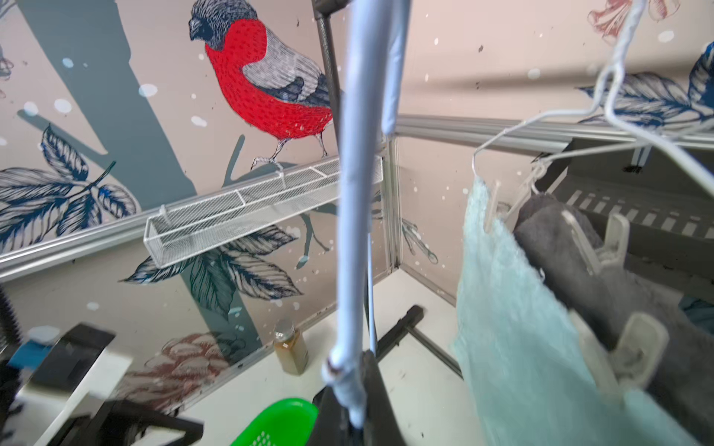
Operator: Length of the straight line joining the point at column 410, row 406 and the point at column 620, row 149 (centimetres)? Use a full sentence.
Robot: distance from the point at column 410, row 406 to the point at column 620, row 149 is roughly 48.6 centimetres
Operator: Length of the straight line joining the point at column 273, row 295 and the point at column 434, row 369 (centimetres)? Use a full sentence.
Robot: distance from the point at column 273, row 295 to the point at column 434, row 369 is roughly 41.1 centimetres
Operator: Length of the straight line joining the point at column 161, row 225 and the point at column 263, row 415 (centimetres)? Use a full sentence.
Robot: distance from the point at column 161, row 225 to the point at column 263, row 415 is roughly 33.7 centimetres
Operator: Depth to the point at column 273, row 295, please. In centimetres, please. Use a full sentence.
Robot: The point at column 273, row 295 lies at roughly 64.6 centimetres from the camera.
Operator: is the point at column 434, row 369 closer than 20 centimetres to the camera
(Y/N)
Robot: N
